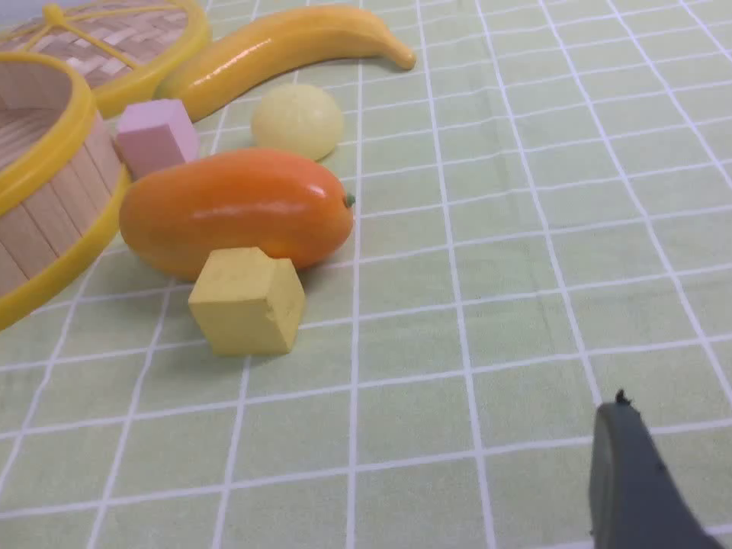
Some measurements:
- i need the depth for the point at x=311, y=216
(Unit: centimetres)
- 30.5 cm
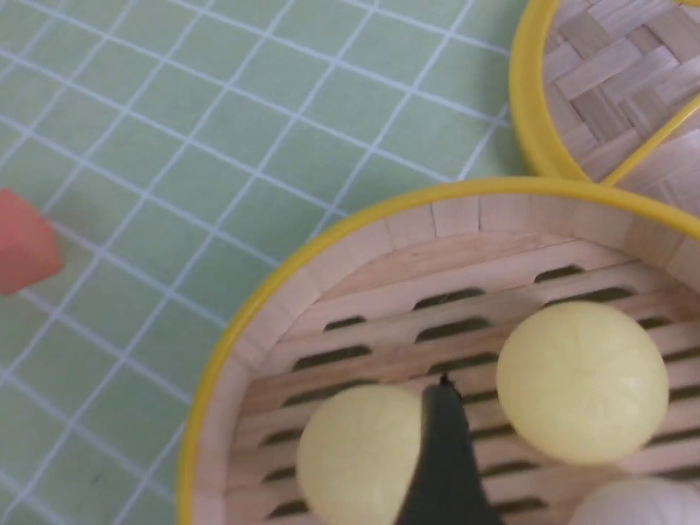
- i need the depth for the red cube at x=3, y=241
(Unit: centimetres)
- 32.0 cm
